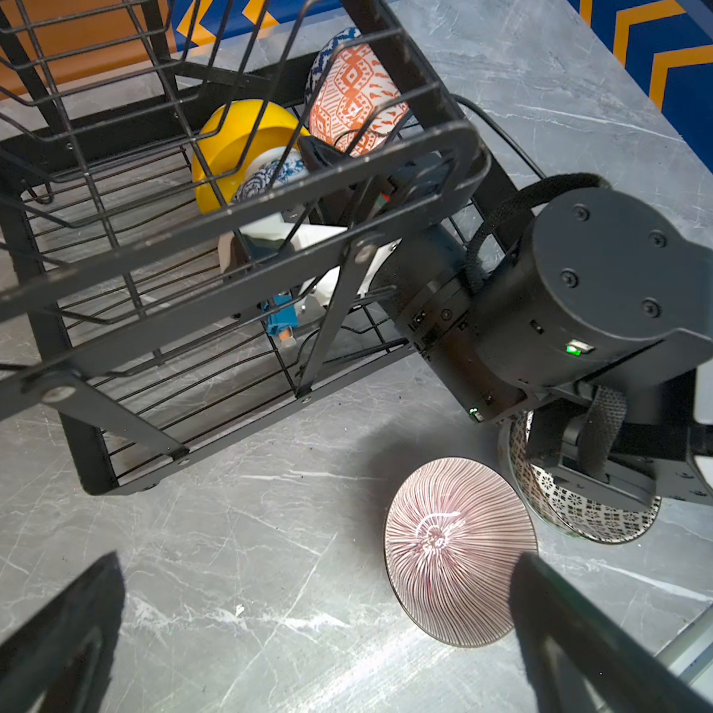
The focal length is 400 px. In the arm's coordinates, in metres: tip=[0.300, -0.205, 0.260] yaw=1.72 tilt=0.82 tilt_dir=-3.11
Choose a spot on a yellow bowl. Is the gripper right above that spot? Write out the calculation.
Yellow bowl: at (221, 147)
Spot straight below the gripper: (280, 527)
Offset right in the image ≈ -0.053 m
Offset up in the image ≈ 0.251 m
Image right, in the arm's axes = (cos(yaw), sin(yaw)) = (cos(1.72), sin(1.72)) = (-0.149, 0.989)
Image up, in the arm's axes = (-sin(yaw), cos(yaw)) = (-0.989, -0.149)
Move = offset right × image right + offset up × image up = -0.053 × (-0.149, 0.989) + 0.251 × (-0.989, -0.149) = (-0.240, -0.090) m
Target = tip + move = (0.300, -0.205) + (-0.240, -0.090) = (0.060, -0.295) m
Distance to move = √((-0.240)² + (-0.090)²) = 0.256 m
Lined up (within 0.02 m)? 0.256 ≥ 0.02, so no
